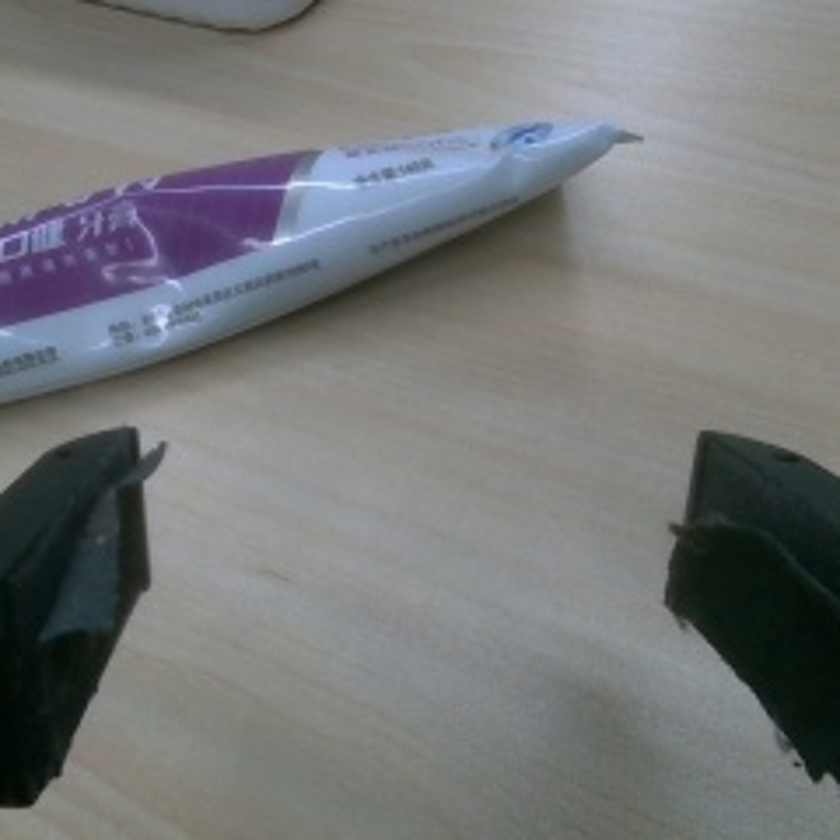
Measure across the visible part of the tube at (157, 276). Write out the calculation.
Actual size ≈ 3.5 cm
Edges: (130, 186), (179, 350)
Size in the image = √((179 − 130)² + (350 − 186)²) = 171 px
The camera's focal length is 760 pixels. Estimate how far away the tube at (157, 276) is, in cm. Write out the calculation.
Distance = focal length × actual size / size in the image = 760 × 3.5 / 171 = 15.6 cm
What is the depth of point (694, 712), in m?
0.123
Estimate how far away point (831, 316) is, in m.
0.160
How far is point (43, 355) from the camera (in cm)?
15.4
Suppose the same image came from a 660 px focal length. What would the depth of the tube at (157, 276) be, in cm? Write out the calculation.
Distance = focal length × actual size / size in the image = 660 × 3.5 / 171 = 13.5 cm
